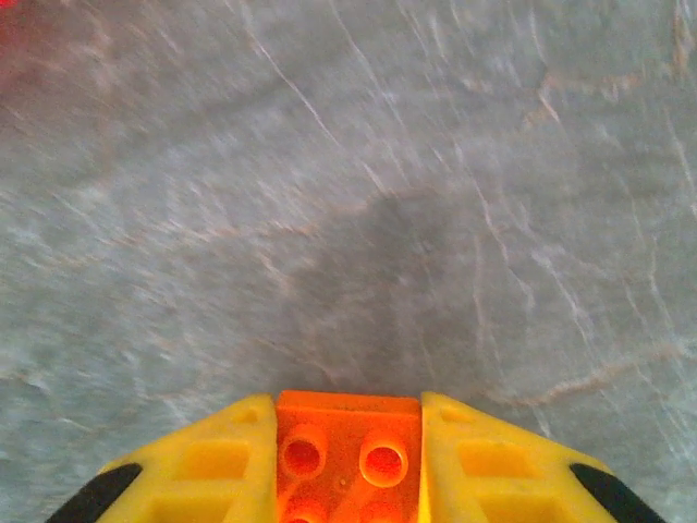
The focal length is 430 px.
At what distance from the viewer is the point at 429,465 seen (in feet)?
0.22

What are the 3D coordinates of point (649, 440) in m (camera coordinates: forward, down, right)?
(0.099, 0.043, 0.070)

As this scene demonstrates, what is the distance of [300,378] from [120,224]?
0.194 feet

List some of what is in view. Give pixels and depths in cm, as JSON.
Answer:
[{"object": "orange brick", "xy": [349, 451], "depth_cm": 8.3}]

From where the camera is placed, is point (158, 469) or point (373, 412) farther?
point (373, 412)

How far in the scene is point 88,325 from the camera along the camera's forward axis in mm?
108

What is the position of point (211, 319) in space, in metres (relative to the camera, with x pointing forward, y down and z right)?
(0.106, 0.015, -0.035)

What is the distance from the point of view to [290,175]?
103mm

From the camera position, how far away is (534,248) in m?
0.10

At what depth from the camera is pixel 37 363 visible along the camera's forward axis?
0.359ft

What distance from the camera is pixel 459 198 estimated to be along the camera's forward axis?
10.0cm

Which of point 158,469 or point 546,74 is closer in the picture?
point 158,469

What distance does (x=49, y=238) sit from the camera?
108 mm

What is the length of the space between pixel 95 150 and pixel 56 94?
0.02 metres

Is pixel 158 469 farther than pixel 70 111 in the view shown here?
No

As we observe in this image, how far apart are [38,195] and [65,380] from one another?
0.05m

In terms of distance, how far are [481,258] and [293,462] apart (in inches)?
2.37

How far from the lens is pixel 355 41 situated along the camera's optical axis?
100 mm
